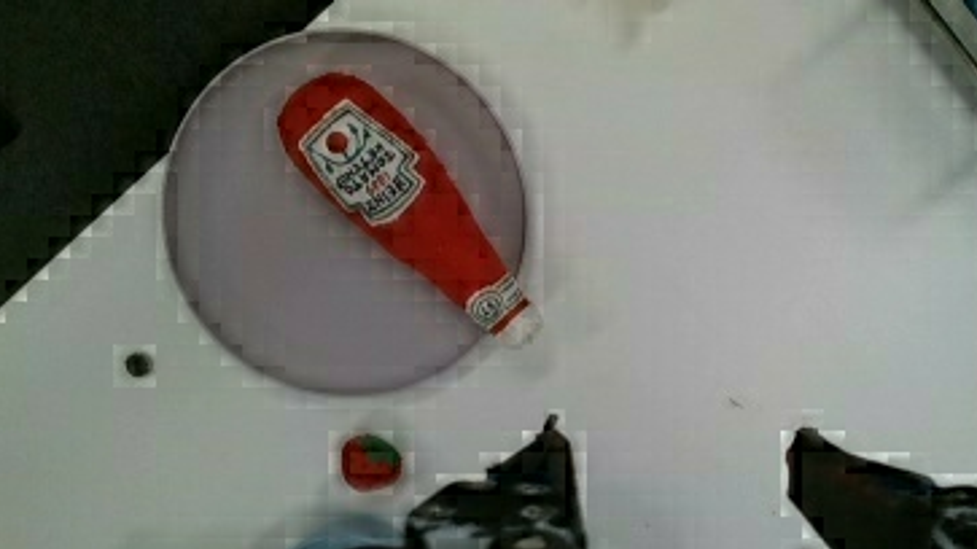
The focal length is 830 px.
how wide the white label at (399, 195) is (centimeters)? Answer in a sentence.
A gripper closing on the white label at (399, 195) needs an opening of about 5 cm.
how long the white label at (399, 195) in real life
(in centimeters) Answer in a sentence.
The real-world length of the white label at (399, 195) comes to approximately 8 cm.
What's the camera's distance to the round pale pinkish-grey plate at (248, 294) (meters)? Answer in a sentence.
The camera is separated from the round pale pinkish-grey plate at (248, 294) by 0.58 m.
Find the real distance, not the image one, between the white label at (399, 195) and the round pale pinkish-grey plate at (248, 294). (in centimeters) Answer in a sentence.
The distance of the white label at (399, 195) from the round pale pinkish-grey plate at (248, 294) is about 14 cm.
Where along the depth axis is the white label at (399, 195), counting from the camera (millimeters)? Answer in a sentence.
The white label at (399, 195) is at a depth of 528 mm.
